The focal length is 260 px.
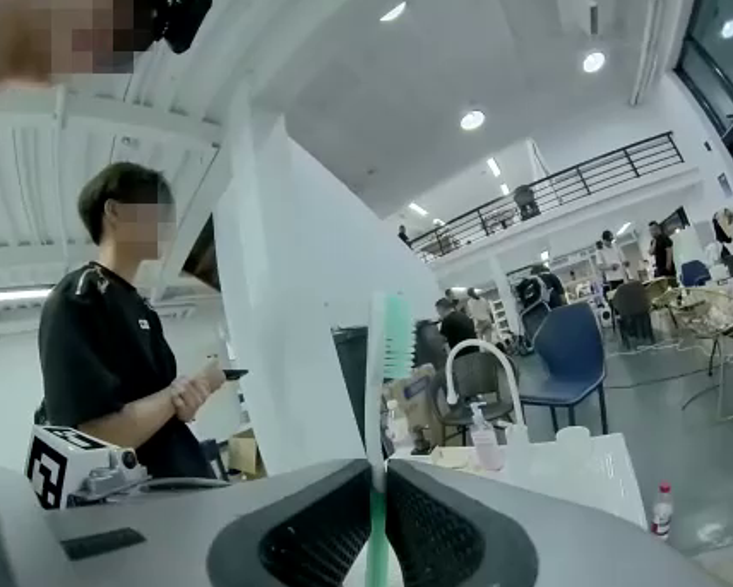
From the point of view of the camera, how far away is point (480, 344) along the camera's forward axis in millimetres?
601

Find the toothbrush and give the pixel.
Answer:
(374, 415)

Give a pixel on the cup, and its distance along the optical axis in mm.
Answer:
(569, 435), 449 mm

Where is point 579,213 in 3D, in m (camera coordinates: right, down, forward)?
(4.629, -1.949, 4.693)

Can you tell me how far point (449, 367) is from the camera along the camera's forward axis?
69.8cm

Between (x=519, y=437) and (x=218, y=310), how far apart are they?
4672mm

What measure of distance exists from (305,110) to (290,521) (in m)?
6.202

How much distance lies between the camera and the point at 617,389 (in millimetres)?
1533

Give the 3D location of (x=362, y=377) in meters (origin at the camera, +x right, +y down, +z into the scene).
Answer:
(-0.027, 0.471, 1.401)

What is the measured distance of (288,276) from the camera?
1.057m

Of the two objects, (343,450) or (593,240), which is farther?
(593,240)

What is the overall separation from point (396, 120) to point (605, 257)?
4.952 m

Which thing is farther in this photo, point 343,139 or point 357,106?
point 343,139

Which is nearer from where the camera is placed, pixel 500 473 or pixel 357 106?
pixel 500 473

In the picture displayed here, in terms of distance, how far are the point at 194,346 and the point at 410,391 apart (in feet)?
12.362

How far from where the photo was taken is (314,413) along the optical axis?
91.9 cm

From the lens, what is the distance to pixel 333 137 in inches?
219.42

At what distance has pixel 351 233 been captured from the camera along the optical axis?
312.1cm

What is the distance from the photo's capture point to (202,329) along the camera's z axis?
3854 mm
